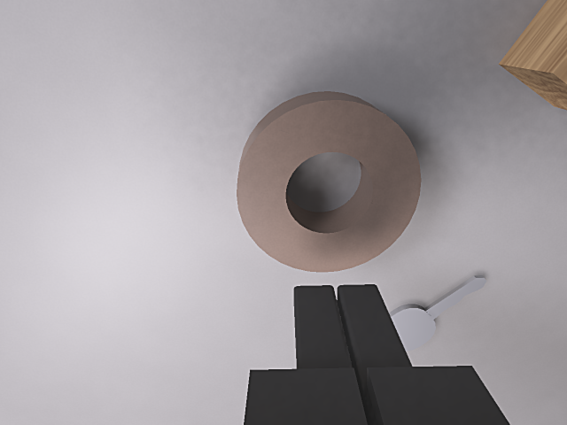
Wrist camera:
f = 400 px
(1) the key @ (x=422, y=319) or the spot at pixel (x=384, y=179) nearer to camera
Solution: spot at pixel (x=384, y=179)
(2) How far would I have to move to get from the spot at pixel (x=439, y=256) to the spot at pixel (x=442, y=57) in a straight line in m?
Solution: 0.086
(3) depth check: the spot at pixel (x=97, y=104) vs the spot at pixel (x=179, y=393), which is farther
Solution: spot at pixel (x=179, y=393)
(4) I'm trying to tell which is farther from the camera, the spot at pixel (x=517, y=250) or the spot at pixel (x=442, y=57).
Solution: spot at pixel (x=517, y=250)
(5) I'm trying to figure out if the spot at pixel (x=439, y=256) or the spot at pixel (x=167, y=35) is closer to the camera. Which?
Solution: spot at pixel (x=167, y=35)
